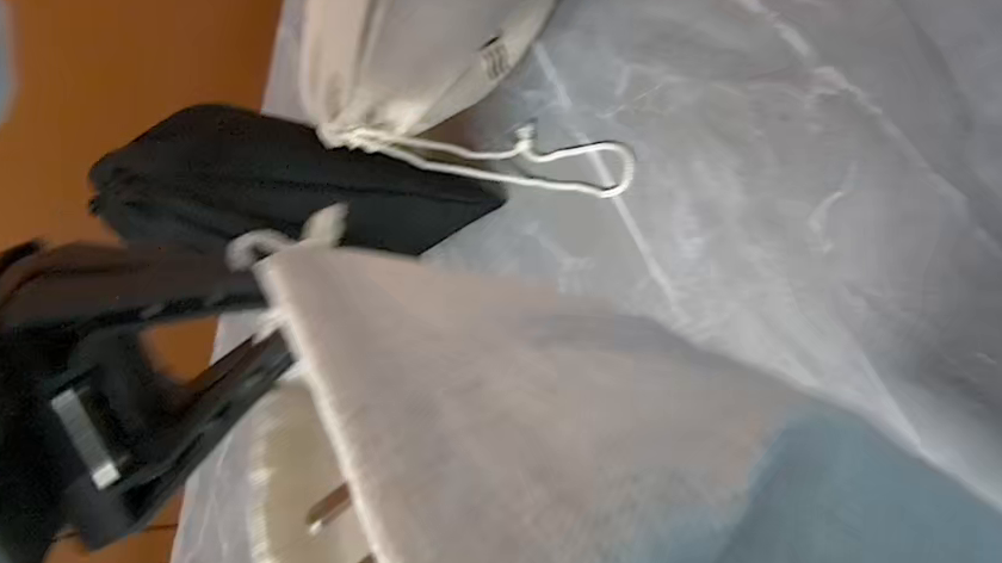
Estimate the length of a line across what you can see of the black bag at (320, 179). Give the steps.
Actual span ≈ 22.7 cm
Endpoints: (88, 175), (482, 183)
Apparent span = √((482 - 88)² + (183 - 175)²) = 394 px
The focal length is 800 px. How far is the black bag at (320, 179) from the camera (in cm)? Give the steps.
Distance from the camera = focal length · actual span / apparent span = 800 · 22.7 / 394 = 46.1 cm
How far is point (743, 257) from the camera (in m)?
0.40
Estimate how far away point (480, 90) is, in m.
0.50
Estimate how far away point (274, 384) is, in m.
0.23
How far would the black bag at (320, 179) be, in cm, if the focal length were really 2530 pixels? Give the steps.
Distance from the camera = focal length · actual span / apparent span = 2530 · 22.7 / 394 = 145.8 cm
